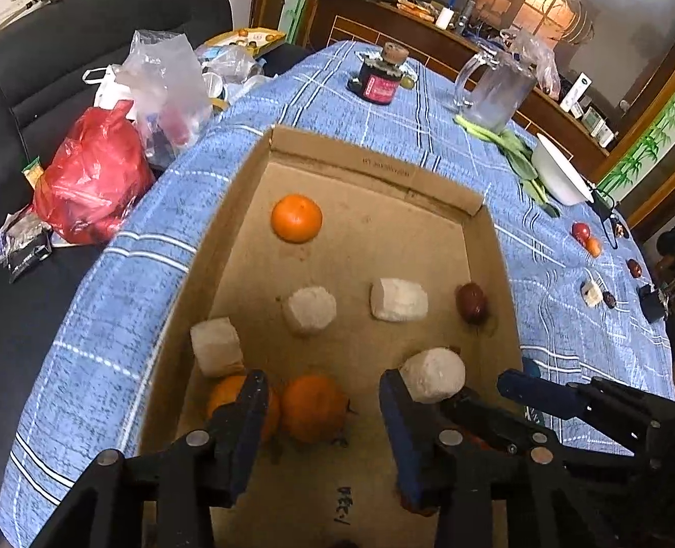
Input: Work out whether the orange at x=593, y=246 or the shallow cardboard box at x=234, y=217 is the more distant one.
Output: the orange
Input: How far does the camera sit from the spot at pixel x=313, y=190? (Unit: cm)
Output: about 24.9 centimetres
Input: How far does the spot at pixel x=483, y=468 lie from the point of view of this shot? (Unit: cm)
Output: about 5.9 centimetres
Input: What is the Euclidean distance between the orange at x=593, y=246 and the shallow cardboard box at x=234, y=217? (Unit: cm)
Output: about 50.5 centimetres
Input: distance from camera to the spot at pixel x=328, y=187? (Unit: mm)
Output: about 256 millimetres
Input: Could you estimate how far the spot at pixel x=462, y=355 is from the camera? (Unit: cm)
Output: about 20.9 centimetres
